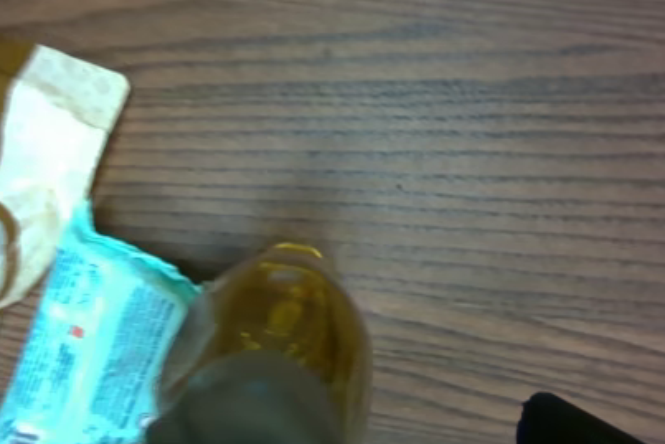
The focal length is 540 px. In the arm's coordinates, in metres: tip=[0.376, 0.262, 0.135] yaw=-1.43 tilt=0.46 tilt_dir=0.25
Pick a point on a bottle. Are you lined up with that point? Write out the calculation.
Bottle: at (254, 436)
Spot straight below the gripper: (261, 418)
Offset right in the image ≈ 0.001 m
Offset up in the image ≈ 0.006 m (measured parallel to the ground, though from here the point appears below the landing spot)
Image right, in the arm's axes = (cos(yaw), sin(yaw)) = (cos(-1.43), sin(-1.43)) = (0.140, -0.990)
Image up, in the arm's axes = (-sin(yaw), cos(yaw)) = (0.990, 0.140)
Move = offset right × image right + offset up × image up = 0.001 × (0.140, -0.990) + 0.006 × (0.990, 0.140) = (0.006, 0.000) m
Target = tip + move = (0.376, 0.262) + (0.006, 0.000) = (0.382, 0.262) m
Length of the move = √(0.006² + 0.000²) = 0.006 m
Lined up (within 0.02 m)? 0.006 < 0.02, so yes
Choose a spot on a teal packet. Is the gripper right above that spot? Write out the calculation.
Teal packet: at (78, 411)
Spot straight below the gripper: (261, 418)
Offset right in the image ≈ -0.083 m
Offset up in the image ≈ -0.040 m
Image right, in the arm's axes = (cos(yaw), sin(yaw)) = (cos(-1.43), sin(-1.43)) = (0.140, -0.990)
Image up, in the arm's axes = (-sin(yaw), cos(yaw)) = (0.990, 0.140)
Move = offset right × image right + offset up × image up = -0.083 × (0.140, -0.990) + (-0.040) × (0.990, 0.140) = (-0.051, 0.077) m
Target = tip + move = (0.376, 0.262) + (-0.051, 0.077) = (0.325, 0.339) m
Length of the move = √((-0.051)² + 0.077²) = 0.092 m
Lined up (within 0.02 m)? 0.092 ≥ 0.02, so no
